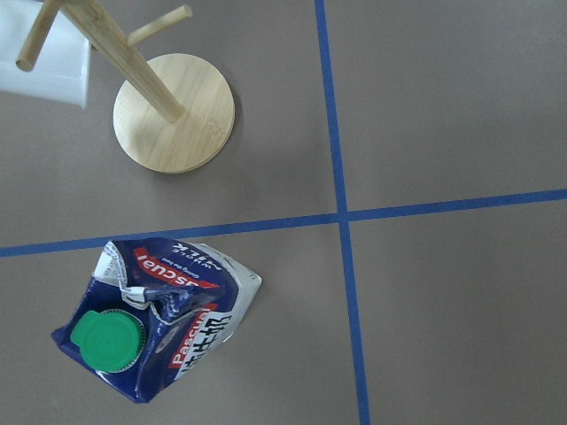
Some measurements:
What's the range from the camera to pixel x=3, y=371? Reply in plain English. I'd say 16.0 inches.
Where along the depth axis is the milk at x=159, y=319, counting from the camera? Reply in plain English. Looks like 8.4 inches.
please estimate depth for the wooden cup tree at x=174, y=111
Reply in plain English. 16.1 inches or so.
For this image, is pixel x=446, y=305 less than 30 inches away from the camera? yes
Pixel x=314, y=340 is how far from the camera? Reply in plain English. About 15.8 inches.
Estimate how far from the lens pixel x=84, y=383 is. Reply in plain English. Estimated at 15.9 inches.
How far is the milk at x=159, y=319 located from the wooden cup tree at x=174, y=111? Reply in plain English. I get 10.0 inches.
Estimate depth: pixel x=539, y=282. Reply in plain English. 15.8 inches or so.
